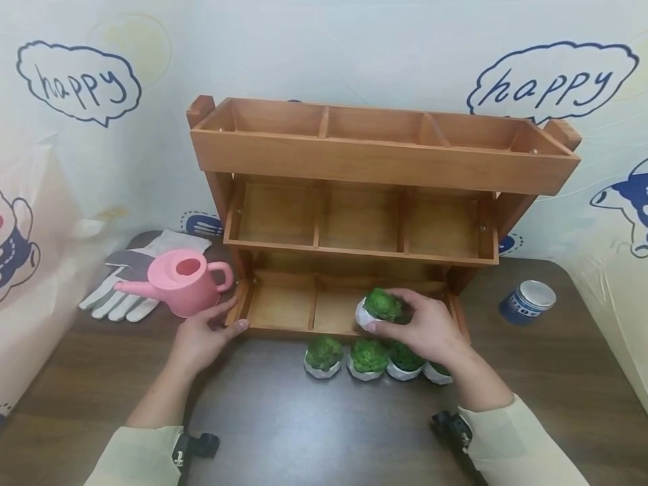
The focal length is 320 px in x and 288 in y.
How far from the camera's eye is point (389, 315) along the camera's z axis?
489 millimetres

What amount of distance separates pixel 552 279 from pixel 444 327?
469 millimetres

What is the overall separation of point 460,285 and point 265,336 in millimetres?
374

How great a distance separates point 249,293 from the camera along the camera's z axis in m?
0.61

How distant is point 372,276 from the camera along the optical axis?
2.197ft

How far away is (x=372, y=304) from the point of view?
0.50 metres

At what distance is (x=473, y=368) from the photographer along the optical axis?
392 mm

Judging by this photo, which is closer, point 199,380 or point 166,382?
point 166,382

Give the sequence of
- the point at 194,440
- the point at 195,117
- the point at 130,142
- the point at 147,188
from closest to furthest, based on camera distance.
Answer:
the point at 195,117
the point at 194,440
the point at 130,142
the point at 147,188

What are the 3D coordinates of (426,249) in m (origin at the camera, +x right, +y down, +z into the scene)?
(0.162, 0.012, 0.499)

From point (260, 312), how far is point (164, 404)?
0.24 metres

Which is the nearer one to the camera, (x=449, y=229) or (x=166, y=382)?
(x=166, y=382)

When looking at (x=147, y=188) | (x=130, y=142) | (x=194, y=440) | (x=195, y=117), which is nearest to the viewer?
(x=195, y=117)

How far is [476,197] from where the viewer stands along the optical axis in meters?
0.53

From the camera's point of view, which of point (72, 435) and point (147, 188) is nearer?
point (72, 435)

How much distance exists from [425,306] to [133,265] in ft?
2.03

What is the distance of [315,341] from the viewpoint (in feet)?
1.70

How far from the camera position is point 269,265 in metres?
0.68

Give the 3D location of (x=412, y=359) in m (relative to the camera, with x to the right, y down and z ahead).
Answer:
(0.143, 0.208, 0.511)

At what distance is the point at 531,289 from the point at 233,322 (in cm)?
54.7

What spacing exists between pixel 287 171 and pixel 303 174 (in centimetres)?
1.8

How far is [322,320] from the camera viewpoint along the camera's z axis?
0.61 meters

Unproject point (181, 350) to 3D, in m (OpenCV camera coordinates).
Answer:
(-0.210, 0.176, 0.469)
